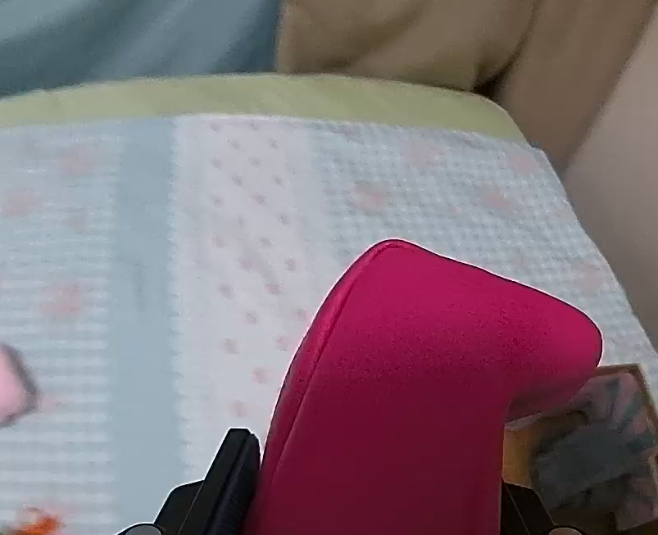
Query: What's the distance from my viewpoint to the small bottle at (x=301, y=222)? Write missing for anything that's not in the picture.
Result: missing
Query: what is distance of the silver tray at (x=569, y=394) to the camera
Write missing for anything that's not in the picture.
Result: missing
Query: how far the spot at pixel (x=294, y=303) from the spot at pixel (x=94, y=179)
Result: around 28.0 centimeters
